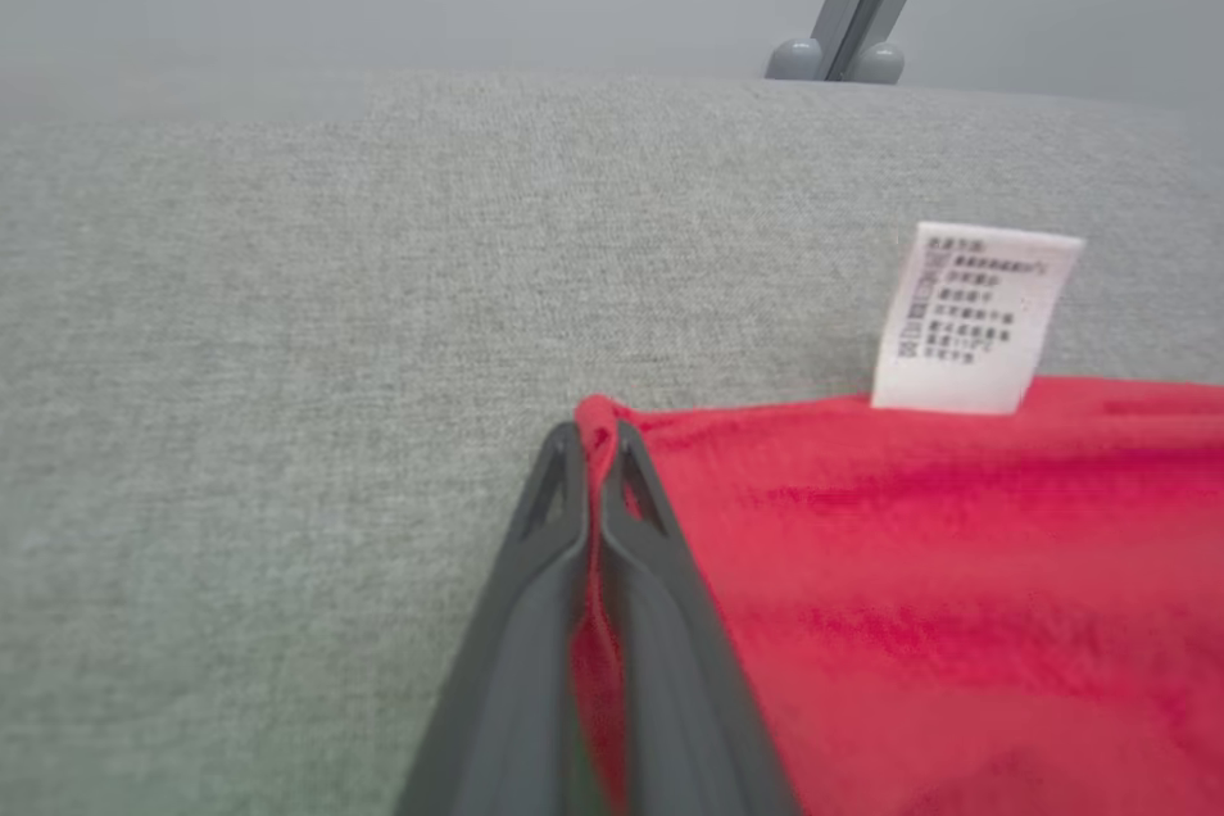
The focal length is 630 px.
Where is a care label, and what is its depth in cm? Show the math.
Position in the image: (944, 326)
Opposite edges: (895, 293), (1041, 346)
Size in the image = √((1041 - 895)² + (346 - 293)²) = 155 px
Actual size ≈ 2.7 cm
Depth = focal length · actual size / size in the image = 630 · 2.7 / 155 = 11.0 cm
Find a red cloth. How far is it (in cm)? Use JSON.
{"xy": [1075, 602], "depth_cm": 9.3}
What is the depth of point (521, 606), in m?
0.070
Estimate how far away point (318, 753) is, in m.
0.077
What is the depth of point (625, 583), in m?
0.076
